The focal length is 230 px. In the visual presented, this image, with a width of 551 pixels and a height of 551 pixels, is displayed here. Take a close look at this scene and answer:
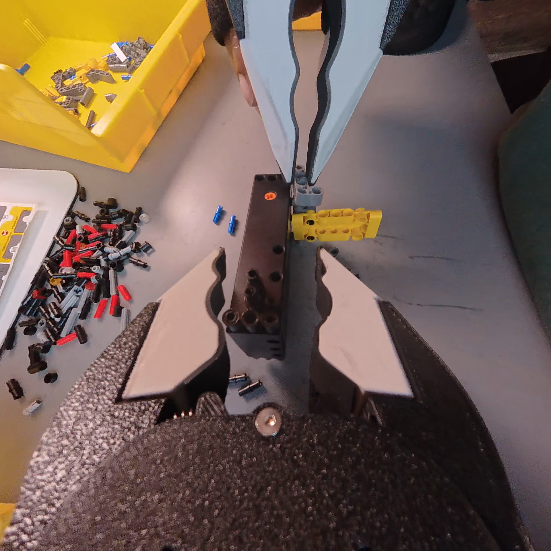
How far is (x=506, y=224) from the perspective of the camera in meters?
0.18

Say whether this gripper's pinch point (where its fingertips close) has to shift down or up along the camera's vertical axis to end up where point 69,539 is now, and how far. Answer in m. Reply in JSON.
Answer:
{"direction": "down", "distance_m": 0.057}

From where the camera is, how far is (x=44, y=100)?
157mm

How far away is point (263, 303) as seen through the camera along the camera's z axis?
10.5 cm

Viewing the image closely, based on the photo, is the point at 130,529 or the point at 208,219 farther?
the point at 208,219

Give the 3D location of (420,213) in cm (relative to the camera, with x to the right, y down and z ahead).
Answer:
(11.9, -5.1, 18.9)

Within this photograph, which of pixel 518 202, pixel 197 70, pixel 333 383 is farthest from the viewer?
pixel 197 70

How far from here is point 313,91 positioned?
0.811 ft

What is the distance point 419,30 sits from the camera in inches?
9.20

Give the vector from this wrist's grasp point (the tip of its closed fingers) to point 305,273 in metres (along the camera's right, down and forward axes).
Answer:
(0.024, 0.013, 0.031)

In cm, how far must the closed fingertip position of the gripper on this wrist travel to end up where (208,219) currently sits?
9.2

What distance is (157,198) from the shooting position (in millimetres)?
226

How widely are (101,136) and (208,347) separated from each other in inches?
8.38

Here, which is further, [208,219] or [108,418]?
[208,219]

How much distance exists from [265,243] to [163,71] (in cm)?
22.5

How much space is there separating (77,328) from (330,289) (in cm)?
20.4

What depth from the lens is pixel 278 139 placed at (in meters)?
0.12

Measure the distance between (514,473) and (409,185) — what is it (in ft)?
0.66

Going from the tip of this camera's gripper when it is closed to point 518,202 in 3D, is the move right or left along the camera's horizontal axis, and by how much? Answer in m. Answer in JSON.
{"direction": "right", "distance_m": 0.177}

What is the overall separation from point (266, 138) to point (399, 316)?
220 mm

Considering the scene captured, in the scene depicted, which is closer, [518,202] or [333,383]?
[333,383]

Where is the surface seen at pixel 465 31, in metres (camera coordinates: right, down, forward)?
(0.204, -0.261, 0.248)

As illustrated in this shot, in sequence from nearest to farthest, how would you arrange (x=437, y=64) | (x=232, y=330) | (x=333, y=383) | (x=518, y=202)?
(x=333, y=383) < (x=232, y=330) < (x=518, y=202) < (x=437, y=64)

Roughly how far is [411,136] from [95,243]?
30.7cm

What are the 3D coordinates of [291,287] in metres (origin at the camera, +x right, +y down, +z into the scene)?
(0.012, 0.009, 0.182)

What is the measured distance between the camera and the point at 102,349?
18.3cm

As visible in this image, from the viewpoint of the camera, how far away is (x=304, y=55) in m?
0.27
